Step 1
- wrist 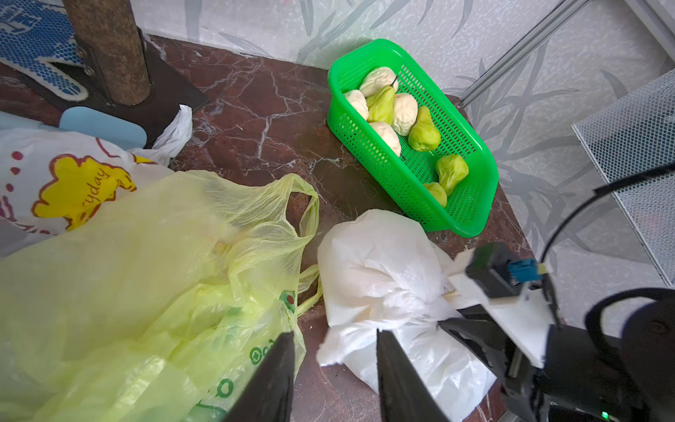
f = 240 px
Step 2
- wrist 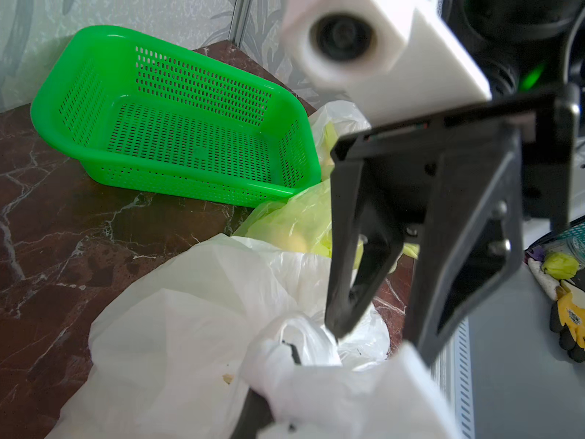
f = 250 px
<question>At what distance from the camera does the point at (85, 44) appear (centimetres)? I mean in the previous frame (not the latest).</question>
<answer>25 centimeters.</answer>
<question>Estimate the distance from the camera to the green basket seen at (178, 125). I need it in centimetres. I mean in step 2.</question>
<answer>45 centimeters.</answer>
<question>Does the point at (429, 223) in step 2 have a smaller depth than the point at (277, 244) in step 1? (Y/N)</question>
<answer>Y.</answer>
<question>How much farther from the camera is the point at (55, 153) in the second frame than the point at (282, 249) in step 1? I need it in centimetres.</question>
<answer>6 centimeters.</answer>
